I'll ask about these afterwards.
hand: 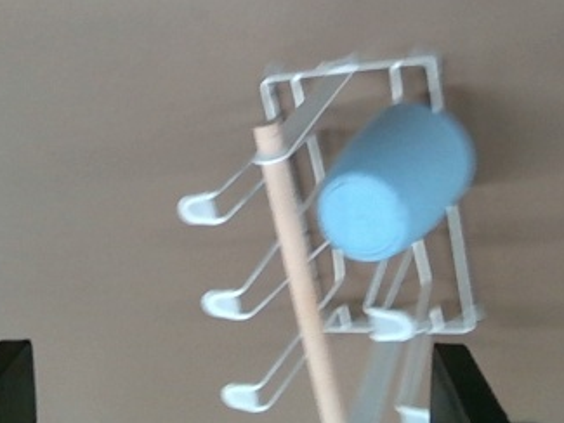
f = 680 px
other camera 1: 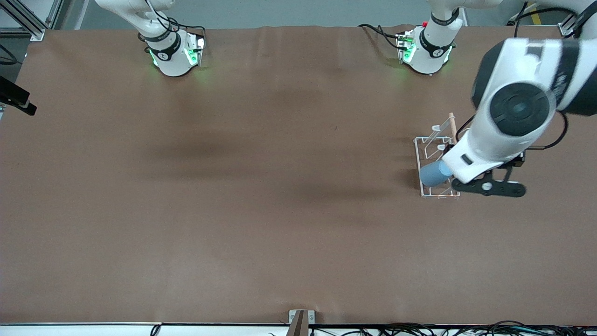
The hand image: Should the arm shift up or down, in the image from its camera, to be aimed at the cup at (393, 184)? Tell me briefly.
Up.
